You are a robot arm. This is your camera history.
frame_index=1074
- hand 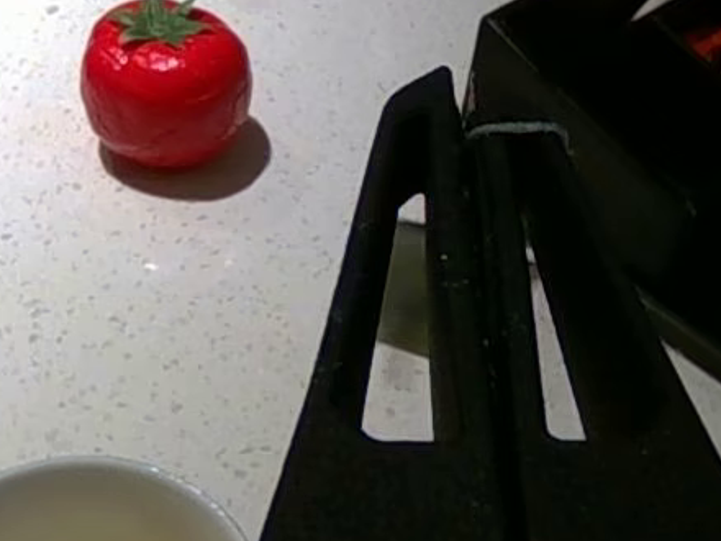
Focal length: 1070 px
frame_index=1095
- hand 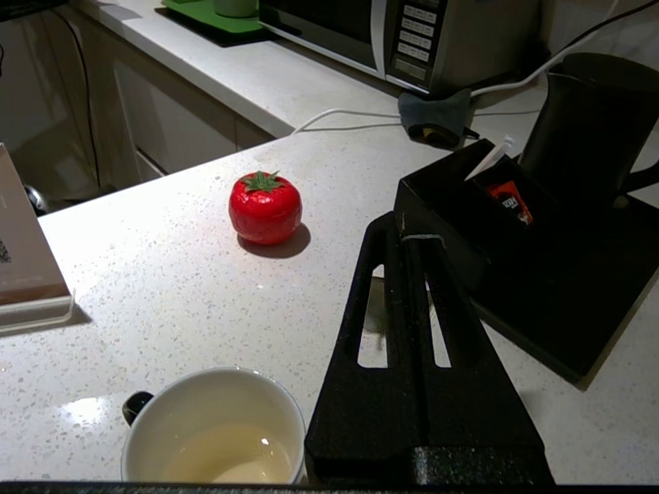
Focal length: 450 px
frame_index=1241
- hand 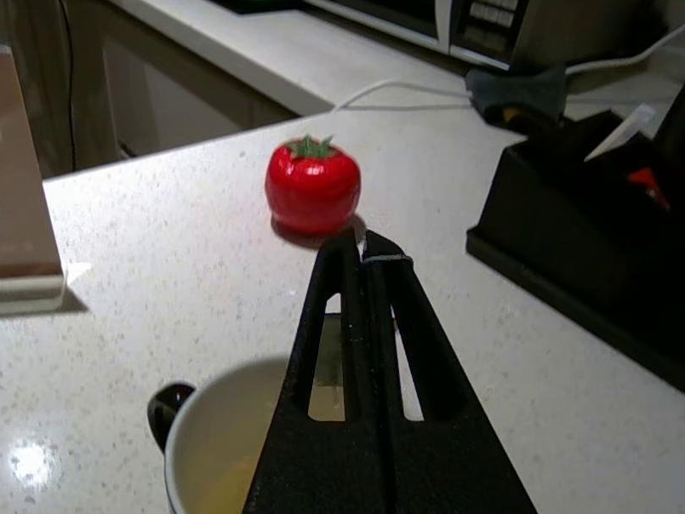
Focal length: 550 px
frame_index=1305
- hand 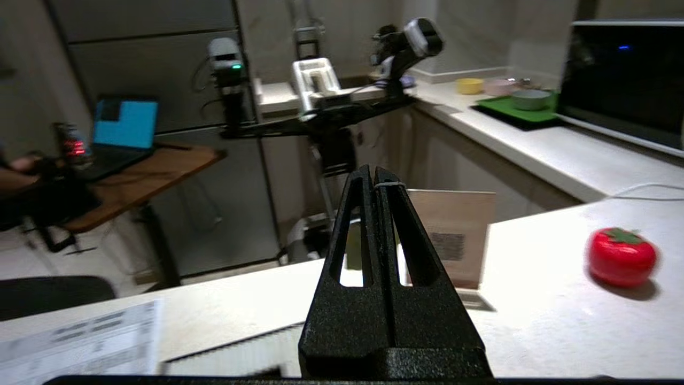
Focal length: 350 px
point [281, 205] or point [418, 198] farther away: point [281, 205]
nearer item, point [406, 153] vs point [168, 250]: point [168, 250]
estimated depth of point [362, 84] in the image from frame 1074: 562 mm
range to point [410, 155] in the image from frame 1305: 1695 mm
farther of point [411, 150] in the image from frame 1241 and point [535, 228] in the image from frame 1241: point [411, 150] in the image from frame 1241
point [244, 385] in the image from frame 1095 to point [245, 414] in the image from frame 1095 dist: 19 mm
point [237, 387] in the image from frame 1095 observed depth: 272 mm
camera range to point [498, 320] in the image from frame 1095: 421 mm
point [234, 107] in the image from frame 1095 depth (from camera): 831 mm
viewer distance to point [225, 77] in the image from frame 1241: 888 mm
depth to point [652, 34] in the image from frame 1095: 765 mm
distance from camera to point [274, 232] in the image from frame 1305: 1946 mm
